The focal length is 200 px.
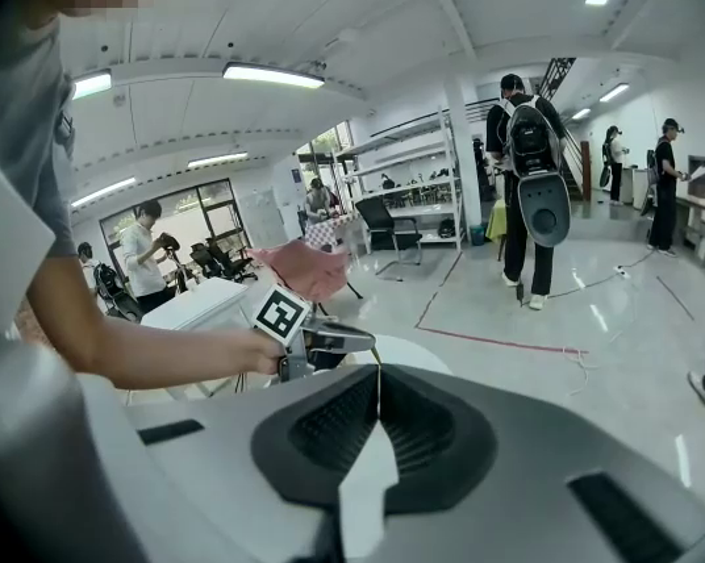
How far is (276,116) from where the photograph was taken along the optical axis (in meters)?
2.89

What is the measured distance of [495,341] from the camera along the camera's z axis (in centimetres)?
109.4

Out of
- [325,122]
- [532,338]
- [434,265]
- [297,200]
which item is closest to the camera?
[532,338]

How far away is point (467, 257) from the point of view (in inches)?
89.72

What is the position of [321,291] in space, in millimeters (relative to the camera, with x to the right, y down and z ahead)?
(-258, 83, 1661)

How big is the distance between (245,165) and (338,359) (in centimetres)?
638.3

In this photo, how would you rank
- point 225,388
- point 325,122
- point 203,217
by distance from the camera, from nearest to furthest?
point 225,388, point 325,122, point 203,217

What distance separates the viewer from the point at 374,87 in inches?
99.02

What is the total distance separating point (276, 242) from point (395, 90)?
4712mm

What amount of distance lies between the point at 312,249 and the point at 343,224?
1.69 m

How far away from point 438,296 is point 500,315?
588 millimetres

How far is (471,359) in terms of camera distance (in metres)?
1.06

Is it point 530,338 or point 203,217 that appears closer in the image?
point 530,338

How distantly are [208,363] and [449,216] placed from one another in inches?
131.82

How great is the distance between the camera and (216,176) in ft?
14.69

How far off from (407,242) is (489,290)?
0.99 meters

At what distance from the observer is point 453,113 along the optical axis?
2044 millimetres

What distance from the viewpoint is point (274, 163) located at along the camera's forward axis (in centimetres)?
522.8

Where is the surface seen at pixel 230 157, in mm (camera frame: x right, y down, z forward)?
(-2487, -2398, 3284)

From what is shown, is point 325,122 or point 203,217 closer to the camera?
point 325,122

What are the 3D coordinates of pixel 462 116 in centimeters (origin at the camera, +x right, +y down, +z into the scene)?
(148.5, -232.9, 200.1)

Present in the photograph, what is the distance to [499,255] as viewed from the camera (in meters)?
1.94

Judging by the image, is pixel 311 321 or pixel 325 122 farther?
pixel 325 122
